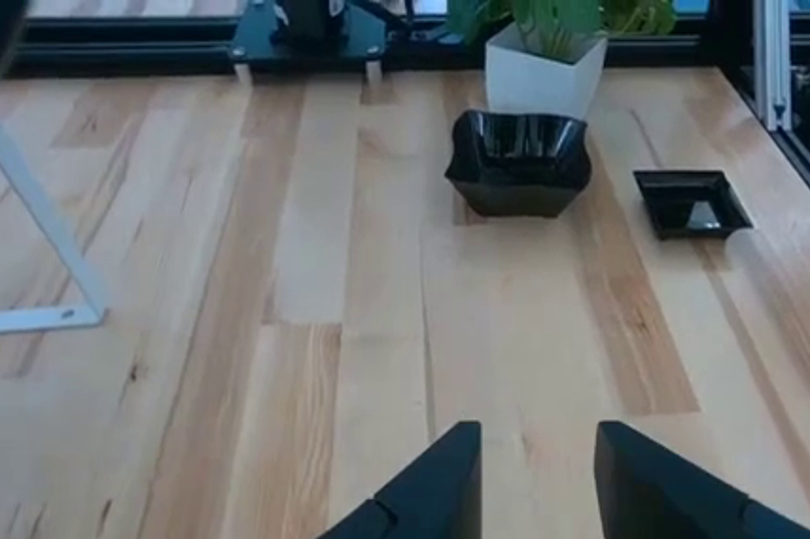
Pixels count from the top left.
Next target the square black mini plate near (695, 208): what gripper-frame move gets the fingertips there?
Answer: 125 mm right; 4 mm up; 310 mm forward
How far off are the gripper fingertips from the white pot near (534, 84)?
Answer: 370 mm
